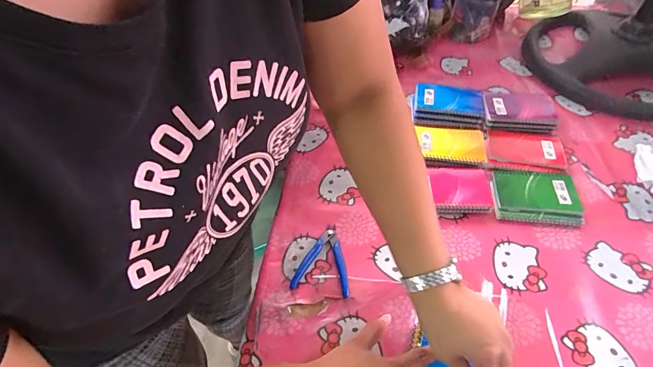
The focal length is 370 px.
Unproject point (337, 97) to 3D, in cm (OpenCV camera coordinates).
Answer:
(1.1, -8.4, 36.1)

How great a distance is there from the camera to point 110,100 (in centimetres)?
17.5

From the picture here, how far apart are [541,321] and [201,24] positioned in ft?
1.79

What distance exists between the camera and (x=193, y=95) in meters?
0.22

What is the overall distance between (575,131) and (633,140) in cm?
10.6

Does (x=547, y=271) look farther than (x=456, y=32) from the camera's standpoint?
No

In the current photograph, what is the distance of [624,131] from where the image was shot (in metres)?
0.73

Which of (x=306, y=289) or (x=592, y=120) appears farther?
(x=592, y=120)

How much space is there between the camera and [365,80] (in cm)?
34.7

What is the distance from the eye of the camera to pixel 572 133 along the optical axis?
28.45 inches

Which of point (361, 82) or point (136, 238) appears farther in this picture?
point (361, 82)

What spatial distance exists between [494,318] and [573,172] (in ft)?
1.40

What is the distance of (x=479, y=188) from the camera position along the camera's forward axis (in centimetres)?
63.7

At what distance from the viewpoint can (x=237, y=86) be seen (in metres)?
0.25

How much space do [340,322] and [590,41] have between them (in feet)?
2.86

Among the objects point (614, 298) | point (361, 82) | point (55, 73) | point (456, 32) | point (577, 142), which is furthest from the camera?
point (456, 32)

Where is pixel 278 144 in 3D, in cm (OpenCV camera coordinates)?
(-3.9, -3.2, 30.0)

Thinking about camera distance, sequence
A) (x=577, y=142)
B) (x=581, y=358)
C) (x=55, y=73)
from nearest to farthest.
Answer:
(x=55, y=73), (x=581, y=358), (x=577, y=142)

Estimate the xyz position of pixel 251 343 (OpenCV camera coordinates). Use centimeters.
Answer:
(-9.9, 21.0, 49.0)

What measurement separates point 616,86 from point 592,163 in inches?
10.29

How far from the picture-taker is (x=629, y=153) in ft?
2.24

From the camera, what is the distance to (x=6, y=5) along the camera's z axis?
0.13 metres

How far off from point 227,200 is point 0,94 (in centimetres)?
15.4
